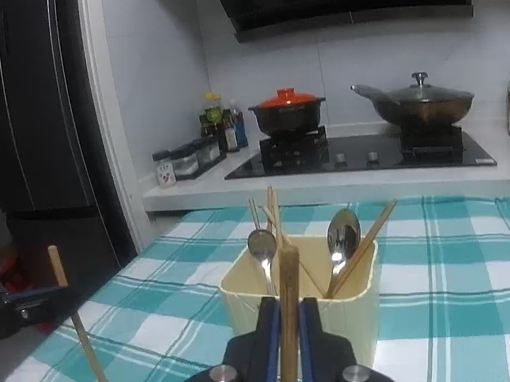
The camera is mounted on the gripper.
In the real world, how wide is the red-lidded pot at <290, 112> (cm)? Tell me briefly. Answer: Maybe 20.1 cm.
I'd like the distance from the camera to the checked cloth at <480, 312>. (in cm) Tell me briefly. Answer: 40.0 cm or so.
